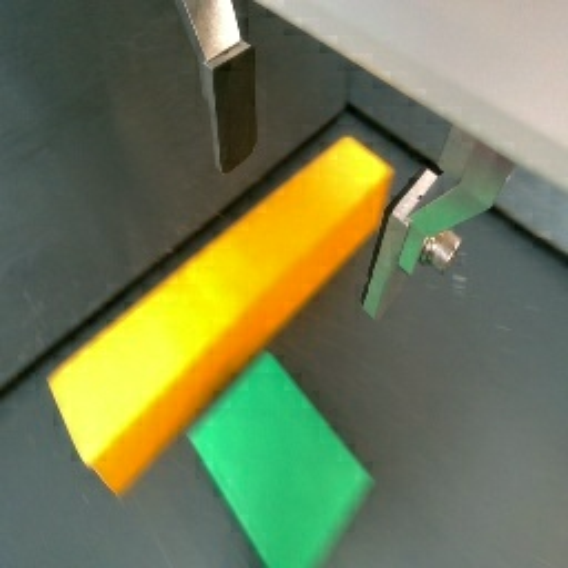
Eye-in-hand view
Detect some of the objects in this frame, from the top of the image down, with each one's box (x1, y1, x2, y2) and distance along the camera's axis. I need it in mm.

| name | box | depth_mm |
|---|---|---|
| yellow rectangular block | [49, 138, 393, 493] | 146 |
| green rectangular block | [189, 353, 373, 568] | 136 |

